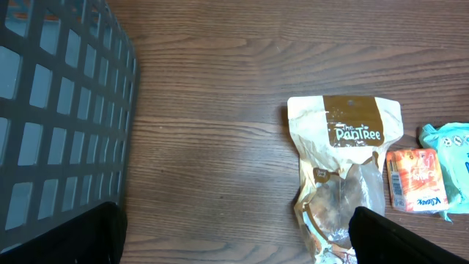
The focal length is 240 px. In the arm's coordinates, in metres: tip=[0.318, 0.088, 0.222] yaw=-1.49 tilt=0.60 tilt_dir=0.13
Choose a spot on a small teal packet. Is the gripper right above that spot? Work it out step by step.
Small teal packet: pixel (447, 138)
Where the gripper would land: (239, 182)
Offset right in the picture: about 0.264 m
Offset up in the picture: about 0.057 m
Picture right, in the arm's axes = (cos(yaw), sin(yaw)) = (cos(-1.49), sin(-1.49)) = (0.081, -0.997)
Picture up, in the arm's axes = (-sin(yaw), cos(yaw)) = (0.997, 0.081)
Move = offset right * picture right + offset up * picture up = 0.264 * (0.081, -0.997) + 0.057 * (0.997, 0.081) = (0.078, -0.259) m
Goal = tip + move = (0.318, 0.088) + (0.078, -0.259) = (0.396, -0.171) m
Length of the move = sqrt(0.078^2 + (-0.259)^2) = 0.270 m
Lined up (within 0.02 m)? 0.270 >= 0.02, so no
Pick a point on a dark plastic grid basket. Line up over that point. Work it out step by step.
Dark plastic grid basket: pixel (70, 69)
Where the gripper would land: (239, 182)
Offset right in the picture: about -0.124 m
Offset up in the picture: about 0.090 m
Picture right, in the arm's axes = (cos(yaw), sin(yaw)) = (cos(-1.49), sin(-1.49)) = (0.081, -0.997)
Picture up, in the arm's axes = (-sin(yaw), cos(yaw)) = (0.997, 0.081)
Move = offset right * picture right + offset up * picture up = -0.124 * (0.081, -0.997) + 0.090 * (0.997, 0.081) = (0.080, 0.131) m
Goal = tip + move = (0.318, 0.088) + (0.080, 0.131) = (0.398, 0.219) m
Length of the move = sqrt(0.080^2 + 0.131^2) = 0.153 m
Lined up before the move (within 0.02 m)? 0.153 >= 0.02, so no
